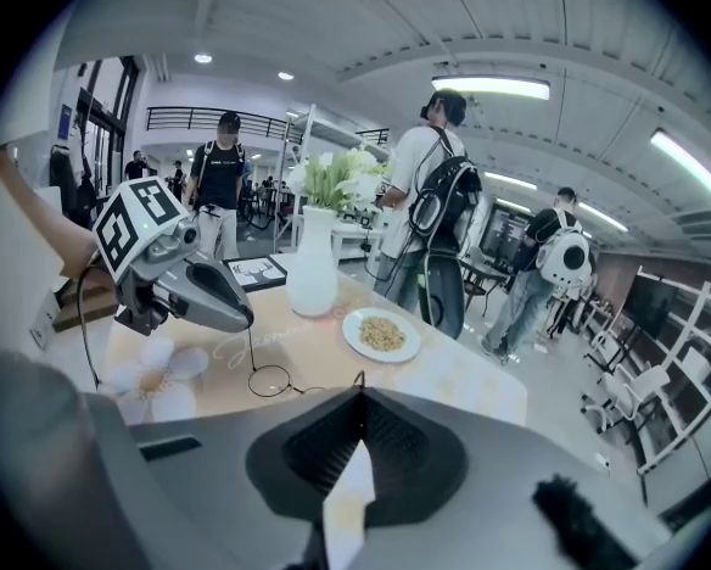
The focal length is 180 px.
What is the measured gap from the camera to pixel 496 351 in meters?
1.522

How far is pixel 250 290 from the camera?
39.7 cm

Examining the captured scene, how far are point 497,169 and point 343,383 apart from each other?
5307 millimetres

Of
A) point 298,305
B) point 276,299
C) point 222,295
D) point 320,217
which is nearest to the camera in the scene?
point 222,295

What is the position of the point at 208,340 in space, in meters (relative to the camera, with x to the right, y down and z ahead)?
(-0.240, 0.086, 0.248)

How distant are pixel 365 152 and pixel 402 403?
12.40 inches

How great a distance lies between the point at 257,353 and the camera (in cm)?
25.3

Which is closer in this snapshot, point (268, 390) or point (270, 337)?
point (268, 390)

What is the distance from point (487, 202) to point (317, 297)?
5.967 meters

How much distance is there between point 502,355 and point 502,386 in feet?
5.932

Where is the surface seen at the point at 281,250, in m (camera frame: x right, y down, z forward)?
(-1.109, -0.527, 2.657)

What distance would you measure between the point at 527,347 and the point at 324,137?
3773 mm

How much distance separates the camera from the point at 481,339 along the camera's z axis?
1.709 meters

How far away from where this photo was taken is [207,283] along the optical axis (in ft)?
0.571

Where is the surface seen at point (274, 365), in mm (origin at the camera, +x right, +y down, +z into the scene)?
(-119, 116, 240)

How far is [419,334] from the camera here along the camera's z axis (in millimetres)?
348

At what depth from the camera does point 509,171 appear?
9.950 ft

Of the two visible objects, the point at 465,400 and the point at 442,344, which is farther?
the point at 442,344

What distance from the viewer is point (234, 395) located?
18.5cm

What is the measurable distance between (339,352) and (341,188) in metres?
0.255

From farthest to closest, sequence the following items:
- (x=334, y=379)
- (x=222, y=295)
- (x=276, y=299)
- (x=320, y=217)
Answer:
(x=276, y=299) > (x=320, y=217) > (x=334, y=379) > (x=222, y=295)

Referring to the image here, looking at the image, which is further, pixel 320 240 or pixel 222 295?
pixel 320 240

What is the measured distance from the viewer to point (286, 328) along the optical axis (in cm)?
31.6
